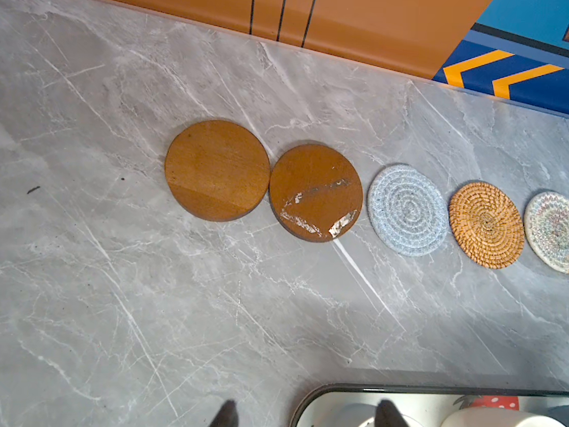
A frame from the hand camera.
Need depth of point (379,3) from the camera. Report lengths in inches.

Looks like 16.6 in.

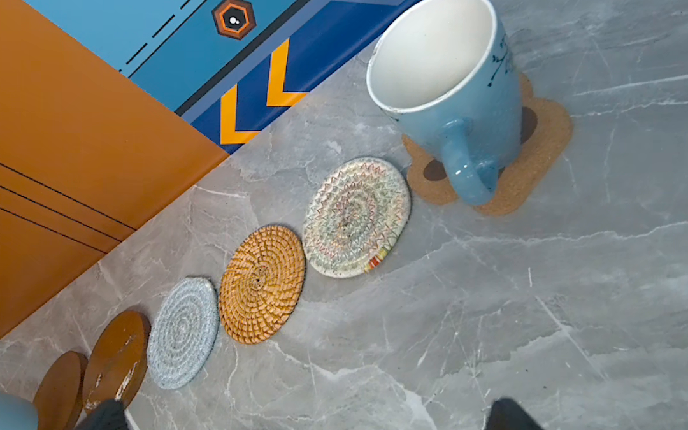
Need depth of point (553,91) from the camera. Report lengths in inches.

Looks like 12.7 in.

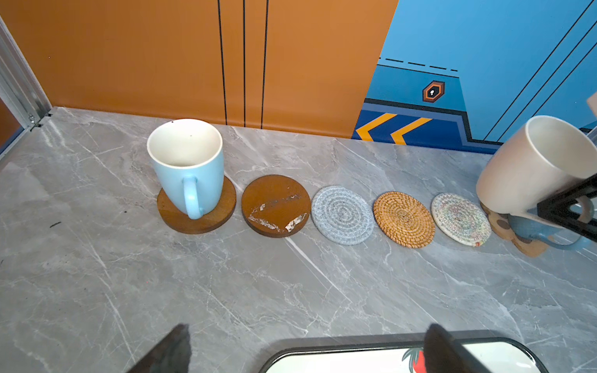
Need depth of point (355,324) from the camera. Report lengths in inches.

Looks like 12.8 in.

